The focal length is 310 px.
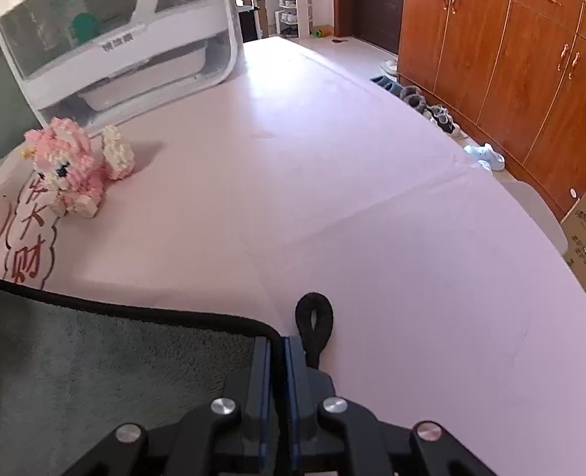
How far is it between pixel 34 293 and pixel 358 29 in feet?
10.547

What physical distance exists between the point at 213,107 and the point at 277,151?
4.53 inches

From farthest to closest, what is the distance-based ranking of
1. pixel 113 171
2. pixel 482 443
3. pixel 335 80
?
pixel 335 80 → pixel 113 171 → pixel 482 443

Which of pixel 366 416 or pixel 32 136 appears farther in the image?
pixel 32 136

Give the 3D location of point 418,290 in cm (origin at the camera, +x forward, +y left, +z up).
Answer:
(17.1, -7.6, -3.0)

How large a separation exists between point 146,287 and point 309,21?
3.216 metres

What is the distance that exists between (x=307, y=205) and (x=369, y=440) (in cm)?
17.1

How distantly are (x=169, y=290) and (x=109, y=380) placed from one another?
2.66 inches

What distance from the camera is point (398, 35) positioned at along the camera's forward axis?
2.086 metres

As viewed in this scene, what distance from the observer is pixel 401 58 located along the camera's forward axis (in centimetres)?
166.0

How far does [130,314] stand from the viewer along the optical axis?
0.156 meters

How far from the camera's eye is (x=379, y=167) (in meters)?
0.235

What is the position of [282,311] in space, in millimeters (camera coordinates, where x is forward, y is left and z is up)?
(167, 5, -41)

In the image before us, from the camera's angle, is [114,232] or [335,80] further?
[335,80]

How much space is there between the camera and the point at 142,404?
0.128 metres

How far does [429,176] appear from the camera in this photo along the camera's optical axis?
0.228 m

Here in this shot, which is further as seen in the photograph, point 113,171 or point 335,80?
point 335,80

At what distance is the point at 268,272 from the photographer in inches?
7.20

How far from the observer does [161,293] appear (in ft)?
0.579

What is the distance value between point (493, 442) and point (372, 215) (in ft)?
0.542

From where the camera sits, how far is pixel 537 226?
19.7 centimetres

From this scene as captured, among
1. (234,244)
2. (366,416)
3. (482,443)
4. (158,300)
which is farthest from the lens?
(234,244)

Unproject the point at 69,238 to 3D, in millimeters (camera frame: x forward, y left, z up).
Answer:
(210, 189, 4)
